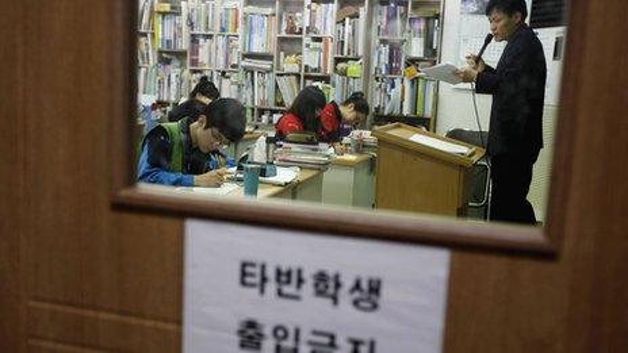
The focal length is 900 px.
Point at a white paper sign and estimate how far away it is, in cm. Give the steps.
Pixel: (310, 292)
Edges: (186, 284), (445, 300)
Apparent size = sqrt((445 - 186)^2 + (300 - 284)^2) = 259 px
Real size: about 29.5 cm
Distance = focal length * real size / apparent size = 900 * 29.5 / 259 = 102.5 cm
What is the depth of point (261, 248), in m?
1.019
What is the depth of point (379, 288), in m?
1.005
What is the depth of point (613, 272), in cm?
98.1
